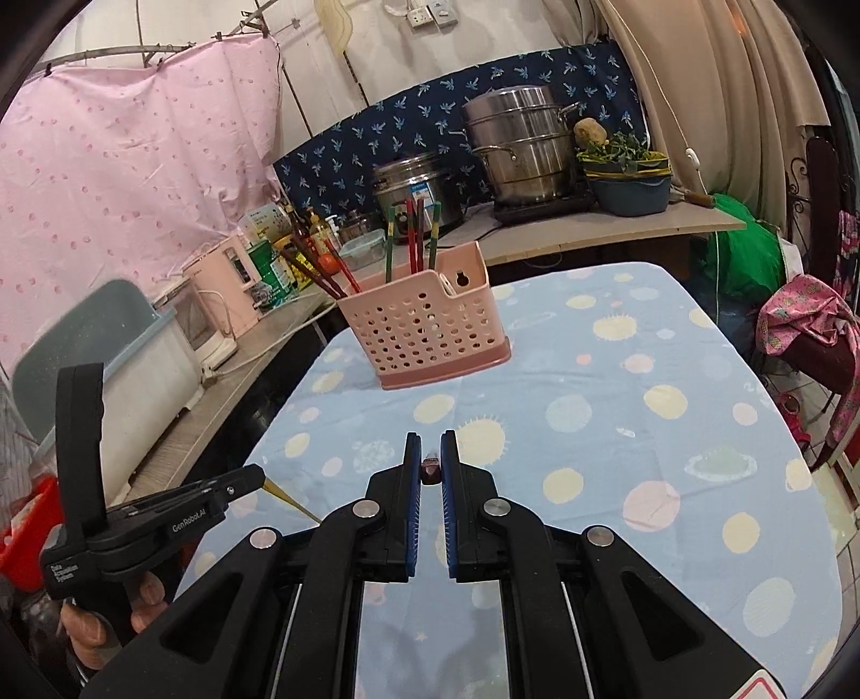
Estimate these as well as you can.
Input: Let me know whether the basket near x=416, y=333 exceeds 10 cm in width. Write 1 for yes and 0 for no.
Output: 1
